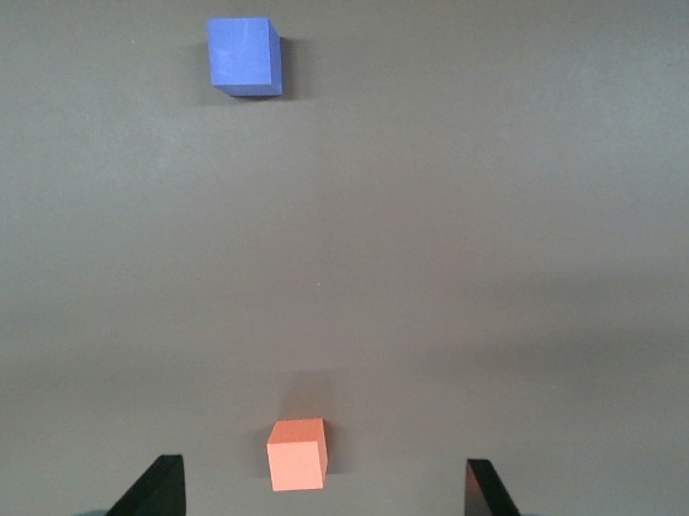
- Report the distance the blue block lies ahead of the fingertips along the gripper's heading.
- 33.1 cm.
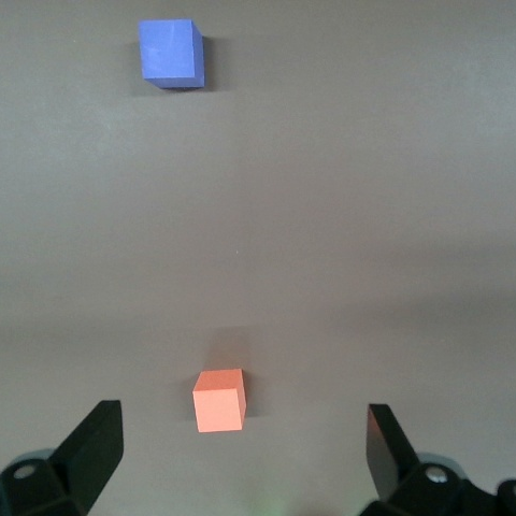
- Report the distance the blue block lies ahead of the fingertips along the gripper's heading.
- 33.1 cm.
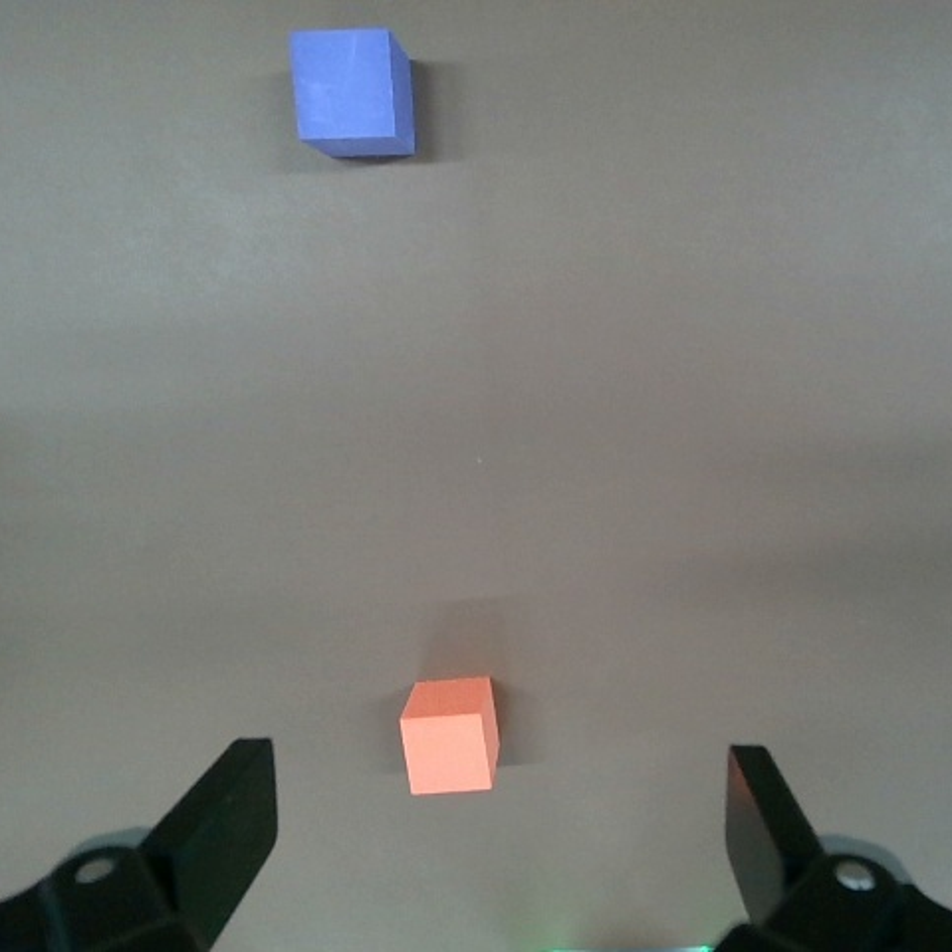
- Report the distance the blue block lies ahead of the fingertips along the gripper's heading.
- 32.7 cm.
